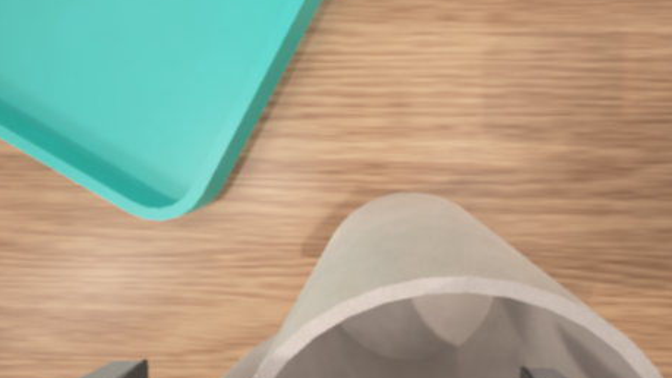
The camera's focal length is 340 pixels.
<question>Which way is the mug at (419, 364) from the gripper, left or right?</question>
<answer>right</answer>
<question>How far ahead of the fingertips is the mug at (419, 364), measured along the gripper's pointing direction?</question>
<answer>8cm</answer>
<question>which direction should the robot hand go, and how much, to face the surface at (502, 37) straight on</question>
<answer>7cm right; 11cm up</answer>
<question>To get the surface at (217, 129) straight ahead of the gripper, up or down in its camera view?</question>
<answer>up</answer>
